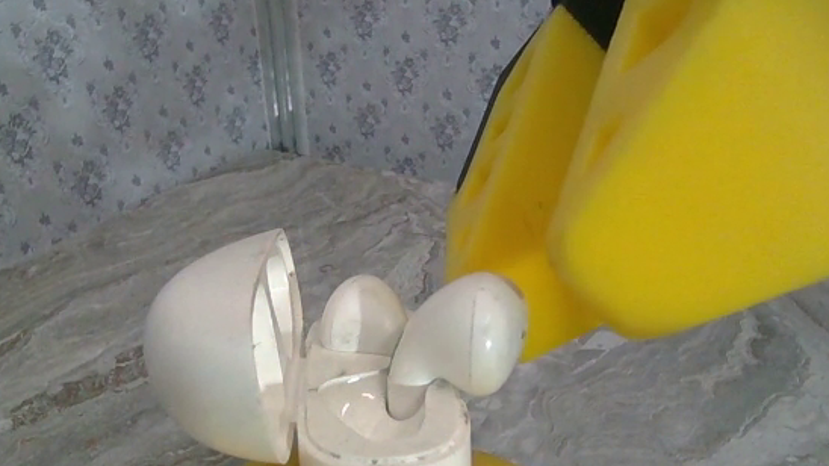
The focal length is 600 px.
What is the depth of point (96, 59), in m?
0.603
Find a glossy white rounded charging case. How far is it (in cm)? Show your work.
Position in the image: (365, 395)
Edges: (146, 355), (471, 454)
Size in the image = sqrt((471 - 146)^2 + (454 - 355)^2) = 340 px
True size ≈ 3.8 cm
Distance = focal length * true size / size in the image = 600 * 3.8 / 340 = 6.7 cm
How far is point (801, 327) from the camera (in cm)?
42.9
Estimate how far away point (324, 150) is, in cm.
87.0
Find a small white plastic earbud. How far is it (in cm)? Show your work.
Position in the image: (463, 338)
Edges: (391, 359), (527, 321)
Size in the image = sqrt((527 - 391)^2 + (359 - 321)^2) = 141 px
True size ≈ 1.7 cm
Distance = focal length * true size / size in the image = 600 * 1.7 / 141 = 7.2 cm
